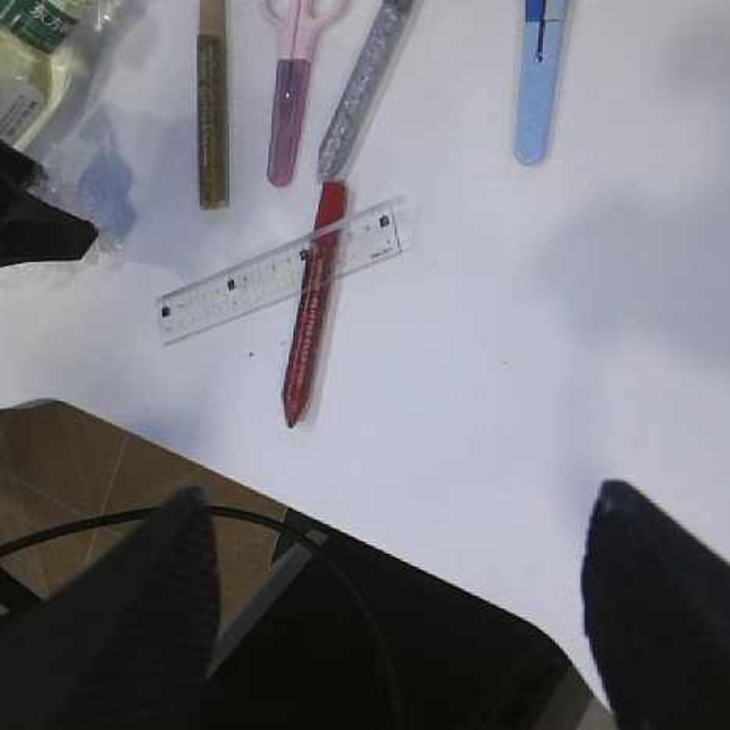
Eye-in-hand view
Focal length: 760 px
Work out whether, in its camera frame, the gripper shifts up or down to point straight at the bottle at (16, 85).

up

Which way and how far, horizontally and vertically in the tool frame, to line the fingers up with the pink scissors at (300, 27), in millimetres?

left 45mm, then up 57mm

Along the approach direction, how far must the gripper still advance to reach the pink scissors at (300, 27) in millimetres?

362mm

